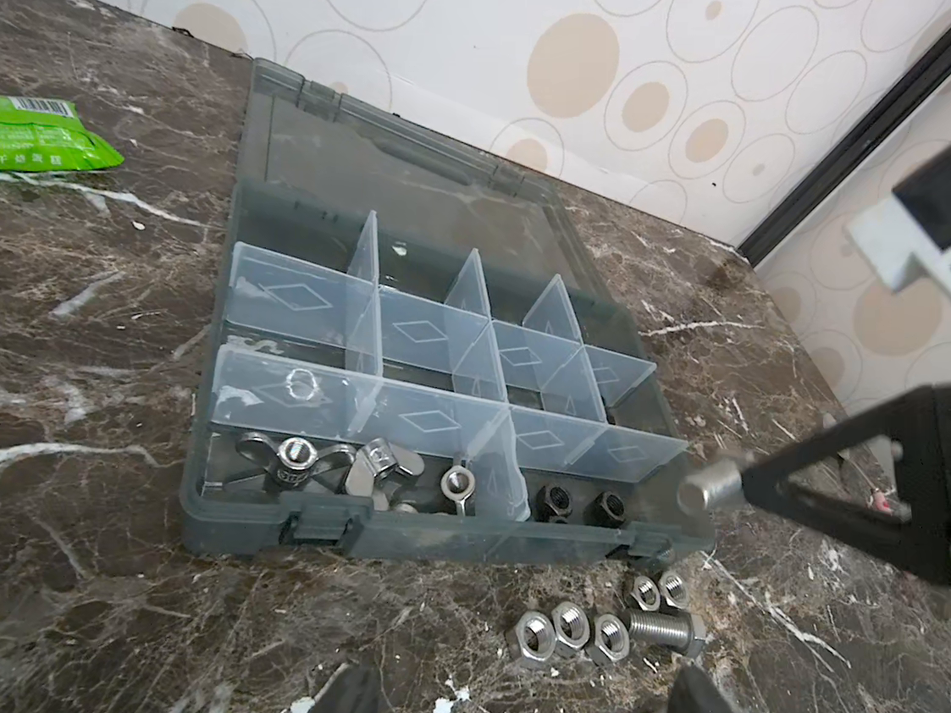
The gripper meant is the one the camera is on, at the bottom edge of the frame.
Is it a move to the right to line the TCP up with the grey plastic organiser box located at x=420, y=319?
nope
Along the gripper's pointing direction, would the grey plastic organiser box lie beyond a 60 centimeters advance?
nope
